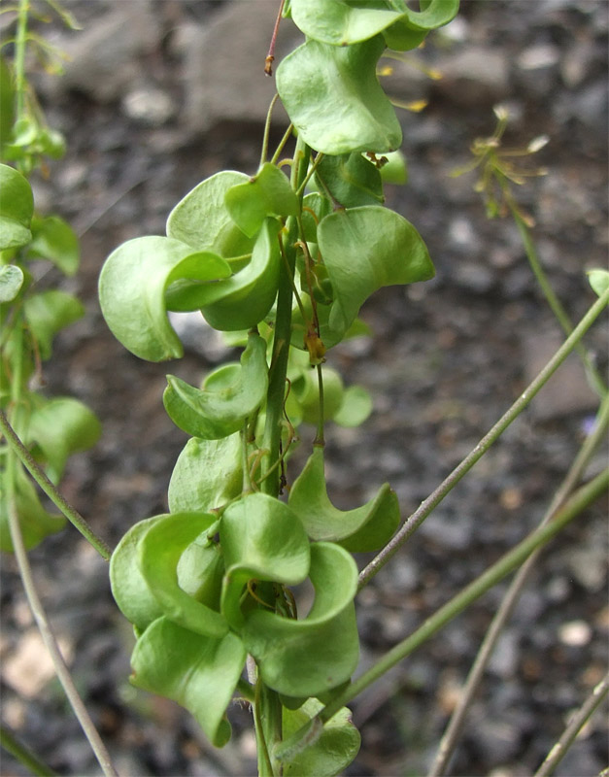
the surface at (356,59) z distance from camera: 6.7 inches
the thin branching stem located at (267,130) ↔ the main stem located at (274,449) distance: 1.8 inches
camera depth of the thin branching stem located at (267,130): 7.0 inches
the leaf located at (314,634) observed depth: 6.3 inches
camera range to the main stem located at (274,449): 6.9 inches
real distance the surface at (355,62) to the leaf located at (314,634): 3.0 inches
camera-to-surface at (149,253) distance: 6.4 inches
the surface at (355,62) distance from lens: 6.7 inches
